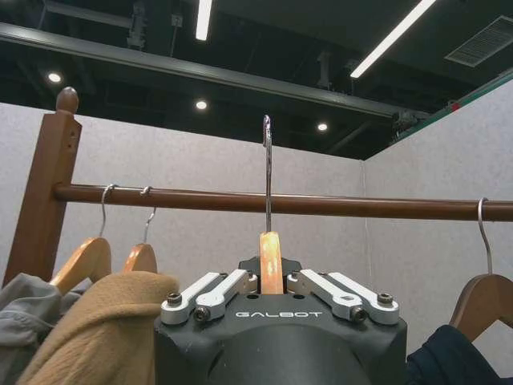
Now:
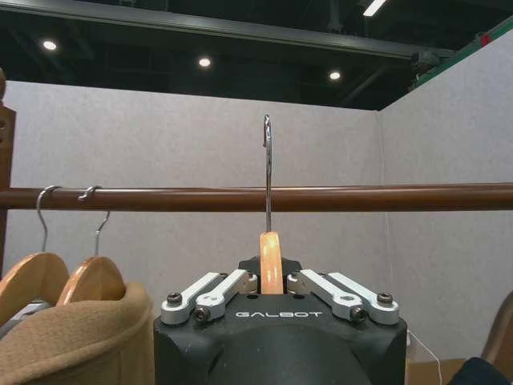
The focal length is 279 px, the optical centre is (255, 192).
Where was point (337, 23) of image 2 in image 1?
[327, 81]
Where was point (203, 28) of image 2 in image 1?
[204, 75]
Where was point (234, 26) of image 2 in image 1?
[233, 76]
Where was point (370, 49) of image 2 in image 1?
[355, 106]
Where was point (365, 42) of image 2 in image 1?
[351, 99]
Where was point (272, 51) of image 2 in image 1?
[266, 101]
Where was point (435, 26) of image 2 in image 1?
[411, 92]
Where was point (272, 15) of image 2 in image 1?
[267, 69]
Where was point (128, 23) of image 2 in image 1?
[134, 64]
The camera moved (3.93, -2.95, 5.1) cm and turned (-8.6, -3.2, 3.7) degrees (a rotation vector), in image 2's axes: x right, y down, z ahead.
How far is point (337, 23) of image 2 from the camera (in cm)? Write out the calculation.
Same point in image 1: (327, 81)
Lens distortion: small
Corrected for the turn = (327, 81) rotated by (8.6, 3.2, -3.7) degrees = (341, 21)
Parallax in x = 341 - 337 = 4 px, too small to triangulate
Estimated depth ≈ 324.9 cm
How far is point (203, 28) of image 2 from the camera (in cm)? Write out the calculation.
Same point in image 1: (204, 75)
Lens distortion: small
Corrected for the turn = (204, 75) rotated by (8.6, 3.2, -3.7) degrees = (207, 27)
Parallax in x = 207 - 203 = 4 px, too small to triangulate
Estimated depth ≈ 296.7 cm
